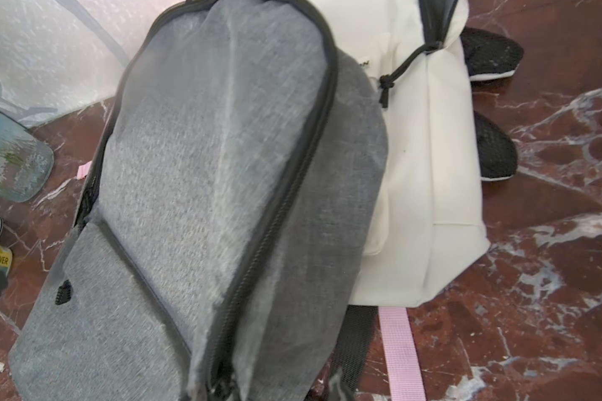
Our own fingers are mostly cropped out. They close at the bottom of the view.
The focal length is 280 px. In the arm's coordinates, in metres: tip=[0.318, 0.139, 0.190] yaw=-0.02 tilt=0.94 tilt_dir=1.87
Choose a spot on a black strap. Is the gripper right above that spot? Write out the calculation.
Black strap: at (354, 338)
Spot straight below the gripper: (312, 383)
Gap right in the picture: about 0.010 m
Gap up in the picture: about 0.028 m
Picture right, in the arm's axes = (cos(yaw), sin(yaw)) = (cos(-0.02), sin(-0.02)) = (1.000, -0.020)
Picture up, in the arm's axes = (-sin(yaw), cos(yaw)) = (0.020, 1.000)
Move = gap right * picture right + gap up * picture up = 0.010 * (1.000, -0.020) + 0.028 * (0.020, 1.000) = (0.011, 0.028) m
Target = tip + move = (0.318, 0.139) + (0.011, 0.028) = (0.329, 0.167) m
Distance to move = sqrt(0.011^2 + 0.028^2) = 0.030 m
Lined up (within 0.02 m)? 0.030 >= 0.02, so no
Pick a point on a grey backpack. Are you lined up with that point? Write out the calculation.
Grey backpack: at (180, 332)
Spot straight below the gripper: (312, 383)
Gap right in the picture: about -0.088 m
Gap up in the picture: about 0.026 m
Picture right, in the arm's axes = (cos(yaw), sin(yaw)) = (cos(-0.02), sin(-0.02)) = (1.000, -0.020)
Picture up, in the arm's axes = (-sin(yaw), cos(yaw)) = (0.020, 1.000)
Move = gap right * picture right + gap up * picture up = -0.088 * (1.000, -0.020) + 0.026 * (0.020, 1.000) = (-0.087, 0.028) m
Target = tip + move = (0.318, 0.139) + (-0.087, 0.028) = (0.231, 0.167) m
Distance to move = sqrt((-0.087)^2 + 0.028^2) = 0.091 m
Lined up (within 0.02 m)? 0.091 >= 0.02, so no
